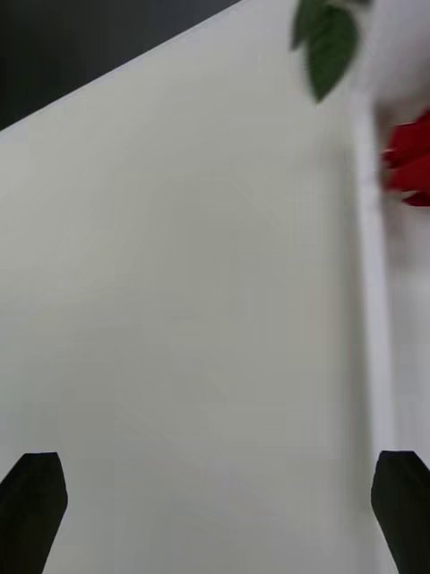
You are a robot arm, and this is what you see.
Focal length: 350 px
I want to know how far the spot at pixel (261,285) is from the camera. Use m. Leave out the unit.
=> 0.312
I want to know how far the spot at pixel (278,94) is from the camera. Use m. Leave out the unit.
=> 0.320
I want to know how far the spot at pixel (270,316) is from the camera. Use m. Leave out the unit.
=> 0.304
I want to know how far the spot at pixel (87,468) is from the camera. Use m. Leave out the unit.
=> 0.403
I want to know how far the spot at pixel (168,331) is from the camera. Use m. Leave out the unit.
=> 0.359
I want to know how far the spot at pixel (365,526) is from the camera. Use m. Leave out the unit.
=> 0.252
